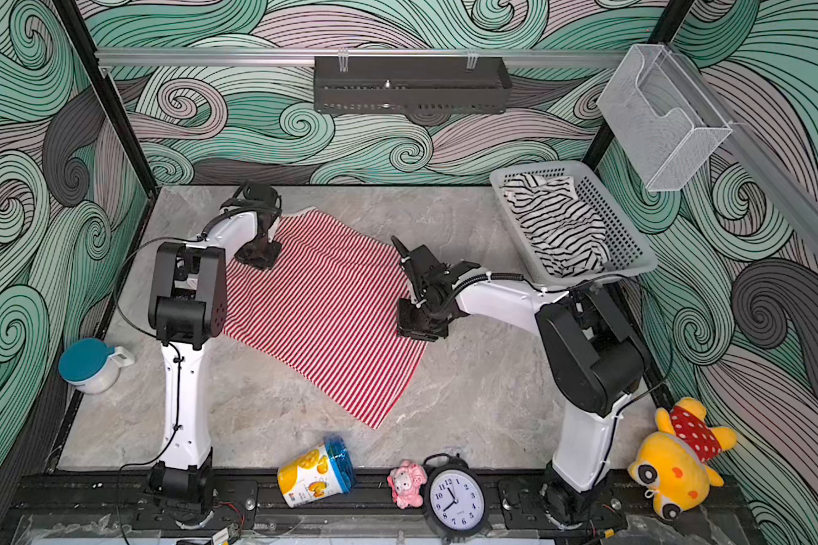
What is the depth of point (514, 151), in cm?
119.7
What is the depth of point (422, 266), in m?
0.79
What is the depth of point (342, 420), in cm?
84.7
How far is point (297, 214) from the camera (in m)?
1.16
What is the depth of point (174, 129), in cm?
115.3
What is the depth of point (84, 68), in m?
0.97
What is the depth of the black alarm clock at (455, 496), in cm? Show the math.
Opposite edges: (424, 501), (486, 490)
Real size: about 10.5 cm
Size in the image = sqrt((486 - 424)^2 + (501 - 490)^2) = 63 px
Focal length: about 450 px
Distance from the camera = focal length * real size / size in the image = 450 * 10.5 / 63 = 75.0 cm
